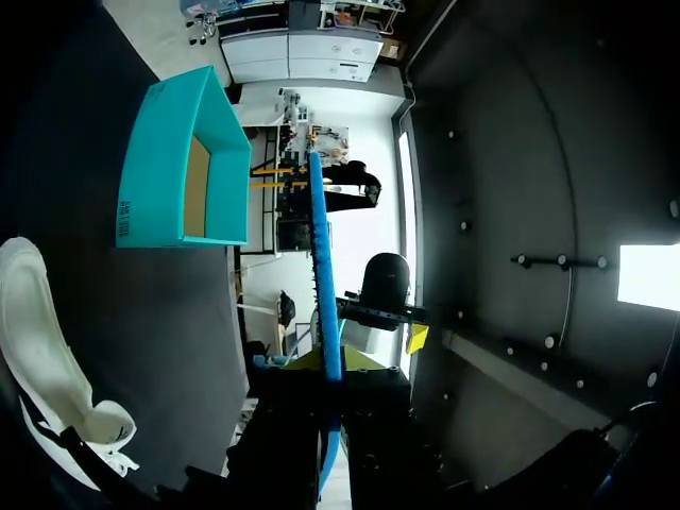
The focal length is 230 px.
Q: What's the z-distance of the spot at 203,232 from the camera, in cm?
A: roughly 55.6 cm
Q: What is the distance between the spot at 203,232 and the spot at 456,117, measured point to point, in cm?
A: roughly 364.0 cm
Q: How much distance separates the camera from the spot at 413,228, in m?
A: roughly 2.937 m
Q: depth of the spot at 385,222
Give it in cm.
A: roughly 325.2 cm
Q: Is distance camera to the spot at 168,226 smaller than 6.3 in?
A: no
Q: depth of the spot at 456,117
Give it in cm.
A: roughly 256.2 cm
